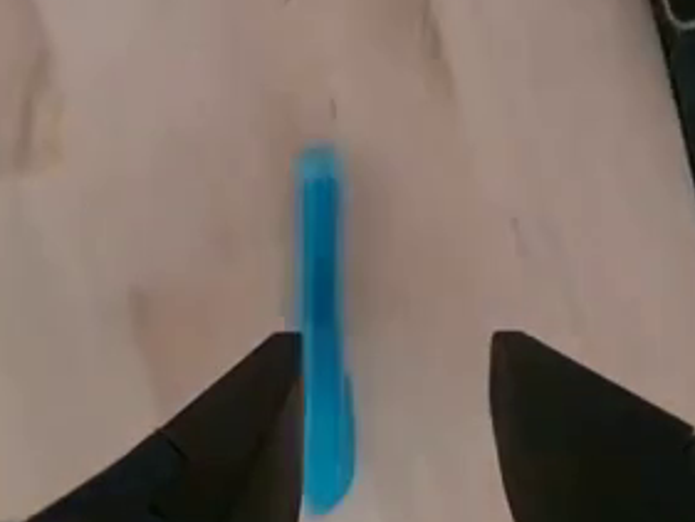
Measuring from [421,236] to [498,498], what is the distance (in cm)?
7.3

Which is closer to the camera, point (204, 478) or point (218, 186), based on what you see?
point (204, 478)

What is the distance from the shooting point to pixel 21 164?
18.6cm

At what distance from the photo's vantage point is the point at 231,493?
6.5 cm

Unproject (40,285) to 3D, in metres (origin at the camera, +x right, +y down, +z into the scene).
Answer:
(-0.073, 0.006, 0.189)

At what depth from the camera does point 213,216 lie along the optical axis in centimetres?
19.4

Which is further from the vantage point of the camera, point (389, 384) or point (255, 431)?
point (389, 384)

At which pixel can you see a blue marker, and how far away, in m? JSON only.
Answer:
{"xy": [322, 332], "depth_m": 0.197}

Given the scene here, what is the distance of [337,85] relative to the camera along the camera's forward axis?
0.642 feet

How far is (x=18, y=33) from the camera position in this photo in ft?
0.599

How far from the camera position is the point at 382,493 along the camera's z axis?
20.8cm

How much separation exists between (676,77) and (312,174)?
0.323 feet

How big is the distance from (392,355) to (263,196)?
0.169 feet

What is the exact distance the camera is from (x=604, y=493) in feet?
0.238

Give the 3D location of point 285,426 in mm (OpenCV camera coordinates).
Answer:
(-7, 18, 87)

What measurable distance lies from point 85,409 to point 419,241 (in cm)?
9.2

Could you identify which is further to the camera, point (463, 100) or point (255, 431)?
point (463, 100)

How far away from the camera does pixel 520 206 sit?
0.207 m
